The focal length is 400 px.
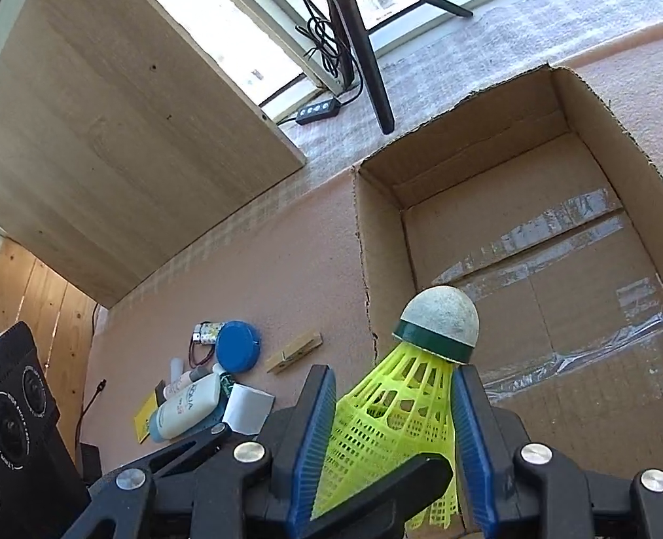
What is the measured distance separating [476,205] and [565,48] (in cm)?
19.2

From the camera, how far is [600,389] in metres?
0.175

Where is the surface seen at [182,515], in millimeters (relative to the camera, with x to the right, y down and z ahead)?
(-32, 49, 68)

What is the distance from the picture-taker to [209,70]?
372mm

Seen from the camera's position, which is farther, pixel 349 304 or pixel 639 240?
pixel 349 304

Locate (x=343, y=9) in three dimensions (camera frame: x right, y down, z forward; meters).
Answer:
(0.003, -0.245, 0.325)

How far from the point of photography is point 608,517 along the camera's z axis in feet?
0.180

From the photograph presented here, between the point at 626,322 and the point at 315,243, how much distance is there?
276mm

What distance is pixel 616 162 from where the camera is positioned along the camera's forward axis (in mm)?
188

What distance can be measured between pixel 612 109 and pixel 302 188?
322 mm

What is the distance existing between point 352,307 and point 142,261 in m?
0.443

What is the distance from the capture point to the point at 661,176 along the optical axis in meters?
0.139

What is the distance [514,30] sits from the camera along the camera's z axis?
336mm

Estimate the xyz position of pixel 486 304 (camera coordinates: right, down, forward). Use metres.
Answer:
(0.098, 0.022, 0.243)

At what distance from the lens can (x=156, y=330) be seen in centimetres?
54.4

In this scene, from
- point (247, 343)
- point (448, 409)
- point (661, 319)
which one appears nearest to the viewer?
point (448, 409)

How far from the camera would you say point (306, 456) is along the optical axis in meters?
0.083

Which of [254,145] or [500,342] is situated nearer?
[500,342]

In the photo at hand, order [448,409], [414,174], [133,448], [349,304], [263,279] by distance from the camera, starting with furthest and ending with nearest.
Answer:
[133,448] → [263,279] → [349,304] → [414,174] → [448,409]

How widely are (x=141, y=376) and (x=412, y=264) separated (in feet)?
1.448

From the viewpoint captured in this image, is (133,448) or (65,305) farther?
(65,305)

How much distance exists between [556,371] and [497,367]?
0.123 ft

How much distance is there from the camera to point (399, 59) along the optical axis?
0.437 meters
